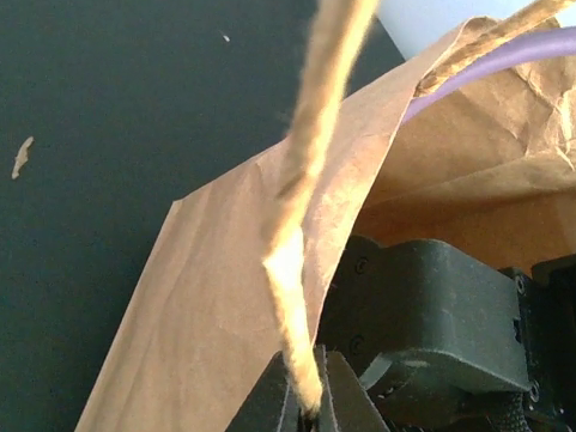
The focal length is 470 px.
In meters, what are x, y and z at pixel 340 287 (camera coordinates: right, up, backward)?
(0.018, -0.025, -0.161)

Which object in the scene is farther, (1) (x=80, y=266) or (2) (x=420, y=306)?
(1) (x=80, y=266)

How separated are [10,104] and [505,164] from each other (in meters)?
0.377

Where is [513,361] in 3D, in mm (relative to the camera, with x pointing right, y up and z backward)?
(69, -45, -140)

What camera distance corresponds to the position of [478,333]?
13.4 centimetres

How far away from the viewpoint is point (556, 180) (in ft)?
0.674

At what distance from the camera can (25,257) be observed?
349 millimetres

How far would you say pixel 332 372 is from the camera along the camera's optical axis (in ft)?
0.257

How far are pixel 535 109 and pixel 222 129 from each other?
35.2 centimetres

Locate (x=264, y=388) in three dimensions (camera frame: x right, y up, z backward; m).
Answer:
(-0.004, -0.027, -0.073)

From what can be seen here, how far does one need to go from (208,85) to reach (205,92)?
0.012 meters

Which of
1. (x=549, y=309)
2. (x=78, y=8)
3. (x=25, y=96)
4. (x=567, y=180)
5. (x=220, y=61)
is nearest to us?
(x=549, y=309)

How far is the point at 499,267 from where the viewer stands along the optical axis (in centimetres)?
24.7

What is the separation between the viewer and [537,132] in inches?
7.41

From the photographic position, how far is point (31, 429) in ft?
1.020

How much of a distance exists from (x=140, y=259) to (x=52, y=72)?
0.185 metres

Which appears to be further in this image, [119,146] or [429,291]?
[119,146]

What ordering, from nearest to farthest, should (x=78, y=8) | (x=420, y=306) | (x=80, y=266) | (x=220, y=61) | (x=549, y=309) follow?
(x=420, y=306) < (x=549, y=309) < (x=80, y=266) < (x=78, y=8) < (x=220, y=61)

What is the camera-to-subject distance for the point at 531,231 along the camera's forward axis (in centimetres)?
22.9

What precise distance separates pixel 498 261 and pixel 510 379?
0.401 feet

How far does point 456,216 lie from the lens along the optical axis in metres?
0.256

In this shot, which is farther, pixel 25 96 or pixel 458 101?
pixel 25 96

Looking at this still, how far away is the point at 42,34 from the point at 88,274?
0.748ft
